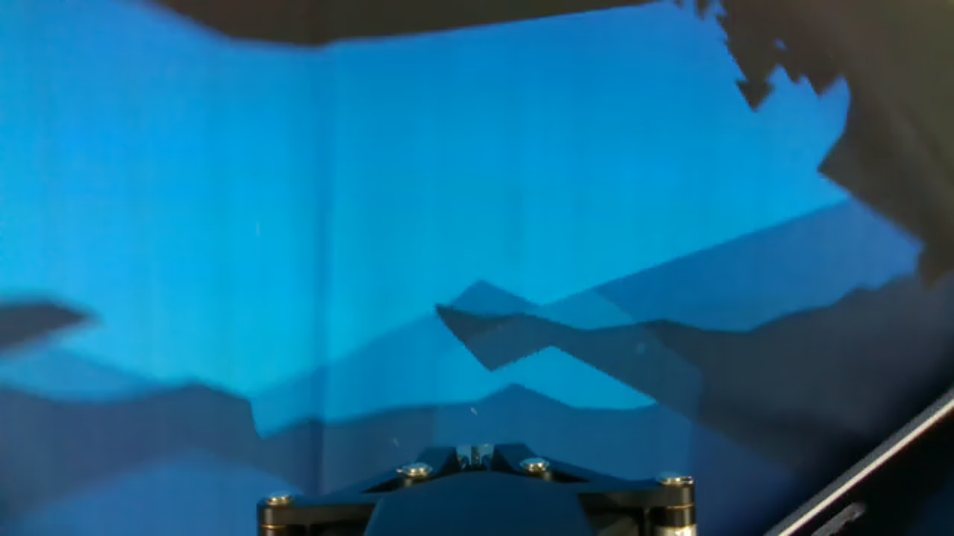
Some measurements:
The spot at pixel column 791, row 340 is 0 mm above the table.
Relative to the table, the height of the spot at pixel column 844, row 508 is 44 mm.
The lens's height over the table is 374 mm.
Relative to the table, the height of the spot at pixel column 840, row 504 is 41 mm.
